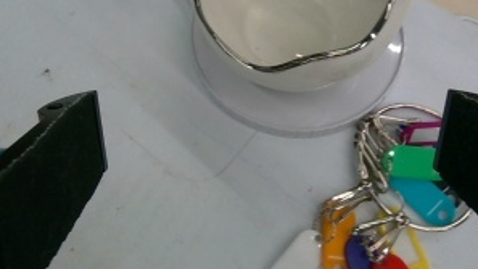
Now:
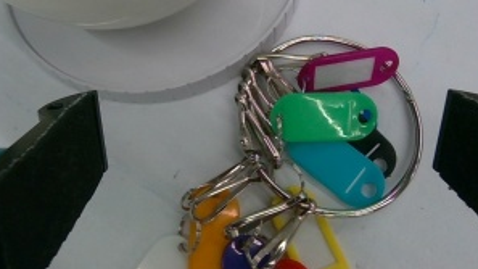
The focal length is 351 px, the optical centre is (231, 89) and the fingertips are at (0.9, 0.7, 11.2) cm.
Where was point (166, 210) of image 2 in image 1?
[304, 212]
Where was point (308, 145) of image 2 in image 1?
[403, 180]
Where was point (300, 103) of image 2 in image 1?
[404, 151]
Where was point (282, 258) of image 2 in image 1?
[387, 252]
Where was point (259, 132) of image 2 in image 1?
[373, 167]
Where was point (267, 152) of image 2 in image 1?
[378, 181]
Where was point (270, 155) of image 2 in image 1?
[379, 184]
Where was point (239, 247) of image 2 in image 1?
[358, 241]
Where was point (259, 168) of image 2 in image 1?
[371, 191]
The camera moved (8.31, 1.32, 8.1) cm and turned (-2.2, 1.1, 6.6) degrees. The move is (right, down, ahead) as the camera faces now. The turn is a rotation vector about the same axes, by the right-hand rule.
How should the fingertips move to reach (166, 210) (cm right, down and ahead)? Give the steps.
Match in image 1: (304, 212)
Lens distortion: small
Without the rotation = (304, 212) rotated by (2.2, -1.1, -6.6) degrees = (309, 188)
Parallax in x = 309 - 166 = 143 px
Pixels from centre = 309 - 231 = 78 px
Depth = (focal length * move right - pixels from centre * move ahead) / parallax = (351 * 8.31 - 78 * 8.1) / 143 = (2916.81 - 631.8) / 143 = 2285.01 / 143 = 16.0 cm
Right of the camera = (x - centre x) * depth / focal length = (166 - 231) * 16.0 / 351 = -3.0 cm
Down from the camera = (y - centre y) * depth / focal length = (210 - 89) * 16.0 / 351 = 5.5 cm
Offset = (right, down, depth) - fingertips = (-3.0, 5.5, 16.0) - (0.9, 0.7, 11.2) = (-3.9, 4.8, 4.8) cm
Would the fingertips close on that exact spot? no
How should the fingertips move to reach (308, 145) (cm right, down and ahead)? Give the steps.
Match in image 1: (403, 180)
Lens distortion: small
Without the rotation = (403, 180) rotated by (2.2, -1.1, -6.6) degrees = (402, 145)
Parallax in x = 402 - 308 = 94 px
Pixels from centre = 402 - 231 = 171 px
Depth = (focal length * move right - pixels from centre * move ahead) / parallax = (351 * 8.31 - 171 * 8.1) / 94 = (2916.81 - 1385.1) / 94 = 1531.71 / 94 = 16.3 cm
Right of the camera = (x - centre x) * depth / focal length = (308 - 231) * 16.3 / 351 = 3.6 cm
Down from the camera = (y - centre y) * depth / focal length = (145 - 89) * 16.3 / 351 = 2.6 cm
Offset = (right, down, depth) - fingertips = (3.6, 2.6, 16.3) - (0.9, 0.7, 11.2) = (2.7, 1.9, 5.1) cm
Would the fingertips close on that exact spot? no
